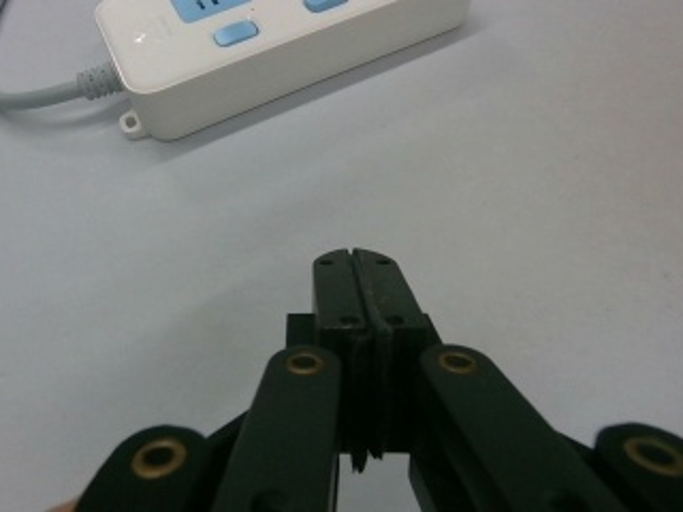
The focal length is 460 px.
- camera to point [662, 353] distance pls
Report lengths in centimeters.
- Around 16 cm.
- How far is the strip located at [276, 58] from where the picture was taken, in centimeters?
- It's roughly 19 cm from the lens.
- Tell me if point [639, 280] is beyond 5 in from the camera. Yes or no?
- yes
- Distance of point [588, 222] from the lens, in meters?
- Maybe 0.18 m.
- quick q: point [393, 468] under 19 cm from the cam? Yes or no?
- yes
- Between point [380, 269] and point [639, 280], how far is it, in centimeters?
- It's about 12 cm.
